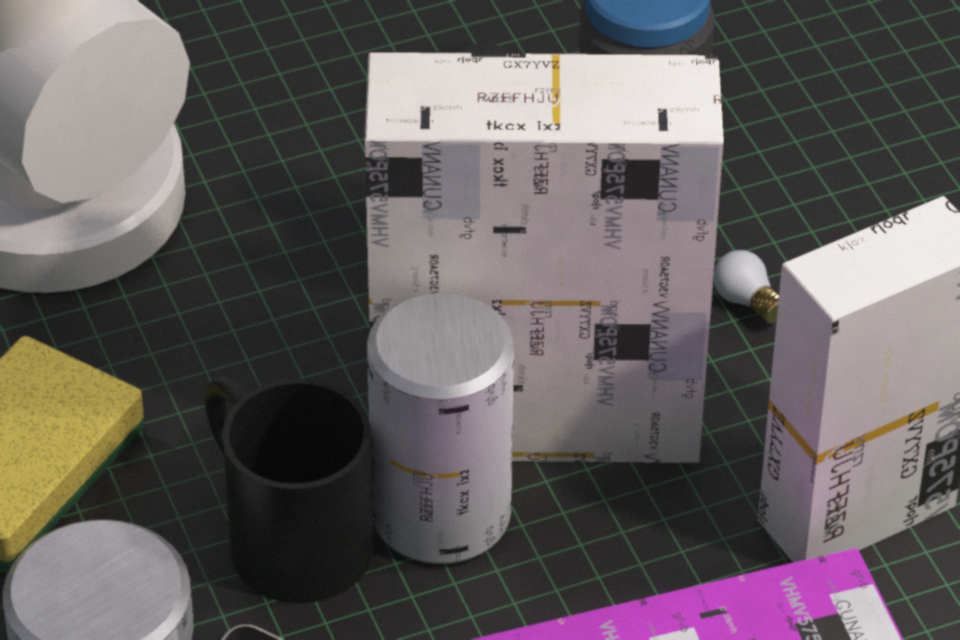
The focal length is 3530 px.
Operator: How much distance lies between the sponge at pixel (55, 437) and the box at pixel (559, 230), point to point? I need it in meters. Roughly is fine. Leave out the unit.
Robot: 0.3
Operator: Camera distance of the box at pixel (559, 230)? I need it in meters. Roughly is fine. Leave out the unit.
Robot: 1.6
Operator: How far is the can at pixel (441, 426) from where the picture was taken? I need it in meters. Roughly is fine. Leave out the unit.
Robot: 1.6
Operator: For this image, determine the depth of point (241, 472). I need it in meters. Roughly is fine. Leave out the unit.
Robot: 1.6
